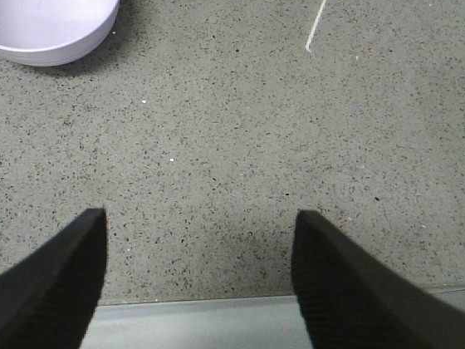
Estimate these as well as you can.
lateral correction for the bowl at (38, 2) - left
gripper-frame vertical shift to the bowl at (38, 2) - up by 0.049 m
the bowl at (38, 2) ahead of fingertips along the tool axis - 0.305 m
